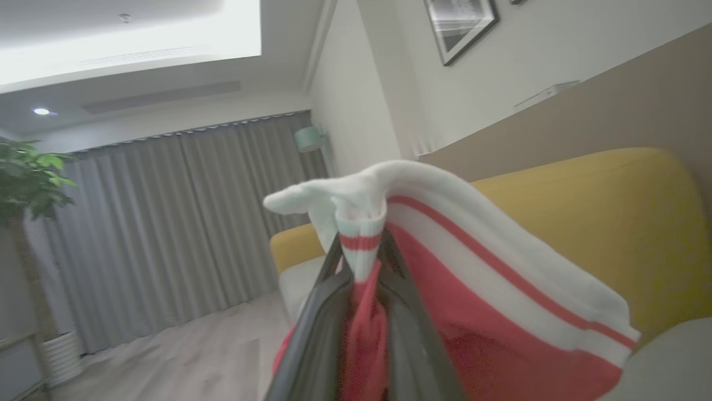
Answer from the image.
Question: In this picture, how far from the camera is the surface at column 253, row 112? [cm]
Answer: 348 centimeters

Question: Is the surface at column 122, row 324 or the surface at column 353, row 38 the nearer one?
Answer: The surface at column 353, row 38

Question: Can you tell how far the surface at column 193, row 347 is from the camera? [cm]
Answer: 217 centimeters

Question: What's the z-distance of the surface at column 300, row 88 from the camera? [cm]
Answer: 364 centimeters

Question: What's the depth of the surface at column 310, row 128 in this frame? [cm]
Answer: 313 centimeters

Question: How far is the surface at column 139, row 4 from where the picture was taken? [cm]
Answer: 205 centimeters

